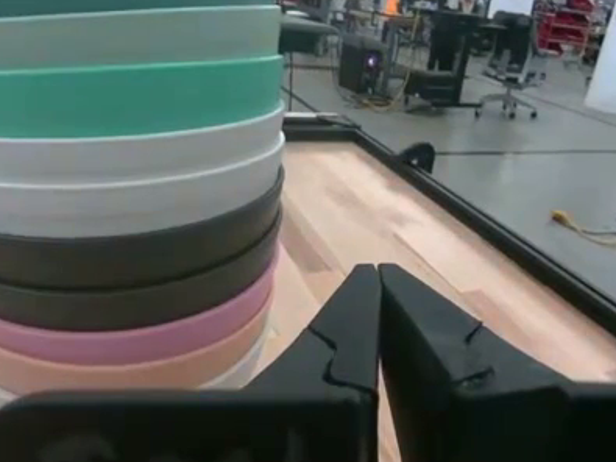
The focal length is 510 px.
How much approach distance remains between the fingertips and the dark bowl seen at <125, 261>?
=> About 6.9 centimetres.
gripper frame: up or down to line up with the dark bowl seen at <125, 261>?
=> Down.
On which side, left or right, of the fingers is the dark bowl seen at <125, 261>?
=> Left.
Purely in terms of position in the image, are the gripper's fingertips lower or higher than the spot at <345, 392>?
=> Higher.
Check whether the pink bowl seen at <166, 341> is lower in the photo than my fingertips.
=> Yes.
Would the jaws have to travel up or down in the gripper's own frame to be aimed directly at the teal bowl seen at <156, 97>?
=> Up.
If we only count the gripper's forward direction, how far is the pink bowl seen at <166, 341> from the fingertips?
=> About 7.6 centimetres.
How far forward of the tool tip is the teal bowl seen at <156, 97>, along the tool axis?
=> About 7.3 centimetres.
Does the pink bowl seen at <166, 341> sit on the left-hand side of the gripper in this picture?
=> Yes.
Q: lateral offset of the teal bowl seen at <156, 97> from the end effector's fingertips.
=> Left 6.7 centimetres.
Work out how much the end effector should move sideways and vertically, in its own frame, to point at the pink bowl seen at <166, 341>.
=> Left 7.6 centimetres, then down 7.2 centimetres.
